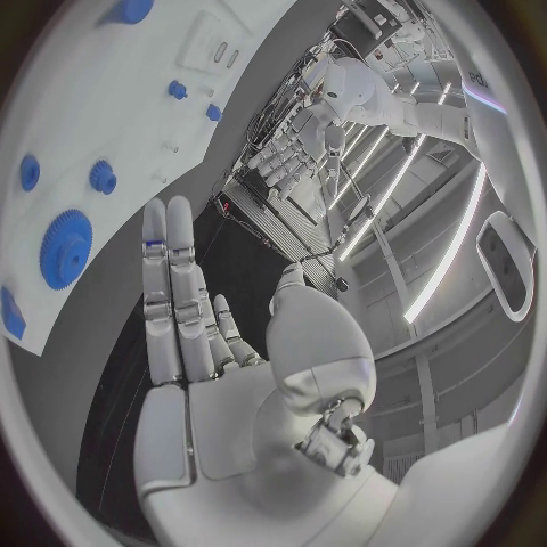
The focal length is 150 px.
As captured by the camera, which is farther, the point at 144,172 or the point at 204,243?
the point at 204,243

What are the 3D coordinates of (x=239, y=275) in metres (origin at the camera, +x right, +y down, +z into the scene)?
(-0.184, 0.010, 0.975)

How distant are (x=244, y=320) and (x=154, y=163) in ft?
2.739

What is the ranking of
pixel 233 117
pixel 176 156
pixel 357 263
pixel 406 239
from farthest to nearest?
1. pixel 357 263
2. pixel 406 239
3. pixel 233 117
4. pixel 176 156

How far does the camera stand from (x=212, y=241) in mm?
911

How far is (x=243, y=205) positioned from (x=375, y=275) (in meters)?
3.078

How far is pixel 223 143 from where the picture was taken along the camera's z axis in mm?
369

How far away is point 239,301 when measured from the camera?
36.45 inches

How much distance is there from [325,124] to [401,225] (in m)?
3.690

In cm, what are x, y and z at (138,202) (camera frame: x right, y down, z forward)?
(-18.5, -8.1, 16.3)

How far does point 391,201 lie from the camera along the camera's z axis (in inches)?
115.60

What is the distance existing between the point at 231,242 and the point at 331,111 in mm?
866

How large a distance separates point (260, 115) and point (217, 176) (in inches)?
10.12

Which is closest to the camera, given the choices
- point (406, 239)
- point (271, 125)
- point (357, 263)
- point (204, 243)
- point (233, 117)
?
point (233, 117)

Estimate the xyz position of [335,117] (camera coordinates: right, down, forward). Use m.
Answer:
(0.134, -0.249, 0.230)

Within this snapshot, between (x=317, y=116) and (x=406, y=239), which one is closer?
(x=317, y=116)

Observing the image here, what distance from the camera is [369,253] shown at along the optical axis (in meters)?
3.170

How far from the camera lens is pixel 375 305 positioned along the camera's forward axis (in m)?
2.642

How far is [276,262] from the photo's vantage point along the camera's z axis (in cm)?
120.5

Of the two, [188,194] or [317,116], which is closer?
[317,116]

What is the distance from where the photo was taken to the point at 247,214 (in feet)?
4.075

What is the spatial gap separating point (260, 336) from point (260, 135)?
2.975ft

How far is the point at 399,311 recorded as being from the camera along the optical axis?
2.169 metres
